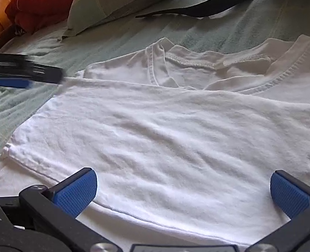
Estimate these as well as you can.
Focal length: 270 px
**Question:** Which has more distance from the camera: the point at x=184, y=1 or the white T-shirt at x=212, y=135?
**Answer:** the point at x=184, y=1

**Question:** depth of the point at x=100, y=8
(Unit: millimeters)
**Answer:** 550 mm

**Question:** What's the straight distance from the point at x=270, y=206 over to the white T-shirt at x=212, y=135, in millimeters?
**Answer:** 71 mm

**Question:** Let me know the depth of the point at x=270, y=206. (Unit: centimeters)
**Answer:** 12.5 cm

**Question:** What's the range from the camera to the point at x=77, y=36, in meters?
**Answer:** 0.591 m

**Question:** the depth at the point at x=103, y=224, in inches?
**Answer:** 6.7 in

